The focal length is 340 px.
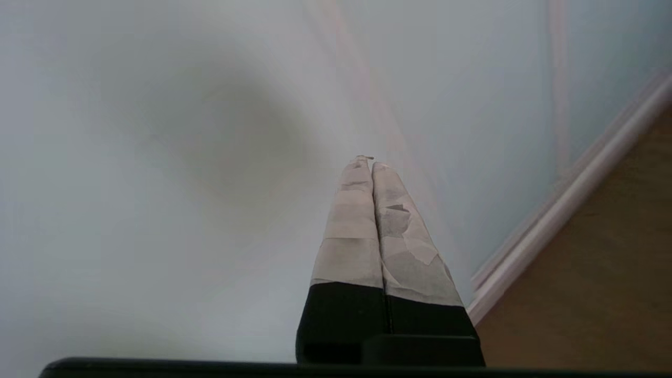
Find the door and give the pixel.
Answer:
[158, 158]

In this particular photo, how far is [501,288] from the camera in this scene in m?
0.924

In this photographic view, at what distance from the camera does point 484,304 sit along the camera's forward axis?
3.011ft
